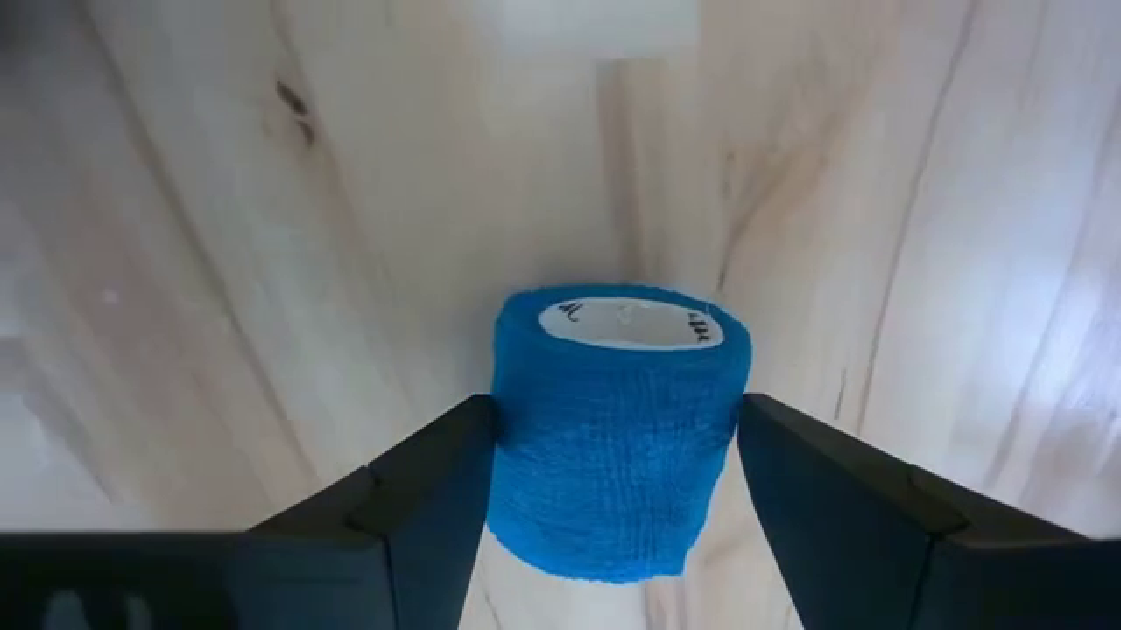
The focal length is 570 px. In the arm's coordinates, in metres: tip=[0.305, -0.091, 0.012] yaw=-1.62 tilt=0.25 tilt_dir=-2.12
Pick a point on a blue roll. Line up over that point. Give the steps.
Blue roll: pixel (617, 429)
Spot straight below the gripper: (617, 414)
Gap right in the image ≈ -0.004 m
Gap up in the image ≈ 0.006 m (measured parallel to the ground, though from here the point appears below the landing spot)
Image right, in the arm's axes = (cos(yaw), sin(yaw)) = (cos(-1.62), sin(-1.62)) = (-0.049, -0.999)
Image up, in the arm's axes = (-sin(yaw), cos(yaw)) = (0.999, -0.049)
Move = gap right * image right + gap up * image up = -0.004 * (-0.049, -0.999) + 0.006 * (0.999, -0.049) = (0.006, 0.004) m
New position = tip + move = (0.305, -0.091) + (0.006, 0.004) = (0.311, -0.087) m
Length of the move = sqrt(0.006^2 + 0.004^2) = 0.007 m
Already lined up (within 0.02 m)? 0.007 < 0.02, so yes
